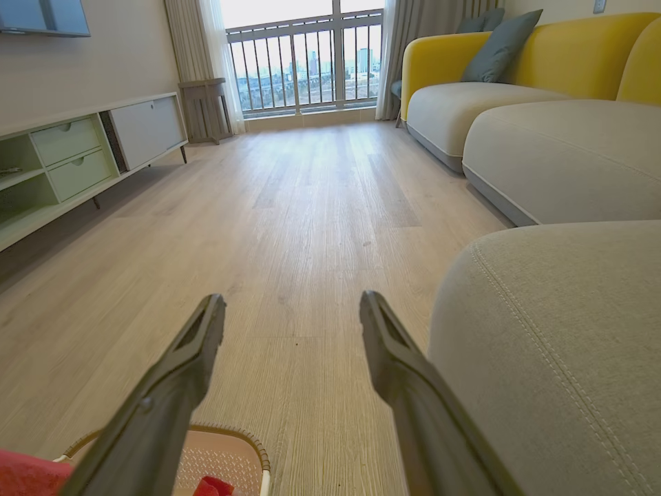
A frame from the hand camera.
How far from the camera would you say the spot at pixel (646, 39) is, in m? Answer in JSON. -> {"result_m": 1.399}
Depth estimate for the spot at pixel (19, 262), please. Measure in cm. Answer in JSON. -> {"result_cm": 130.6}
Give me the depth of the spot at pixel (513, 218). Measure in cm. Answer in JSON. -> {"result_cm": 122.7}
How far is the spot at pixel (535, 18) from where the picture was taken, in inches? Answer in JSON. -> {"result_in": 85.6}
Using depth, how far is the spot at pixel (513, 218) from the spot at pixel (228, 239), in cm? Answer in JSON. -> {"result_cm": 104.1}
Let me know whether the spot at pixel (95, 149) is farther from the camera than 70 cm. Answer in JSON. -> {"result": true}
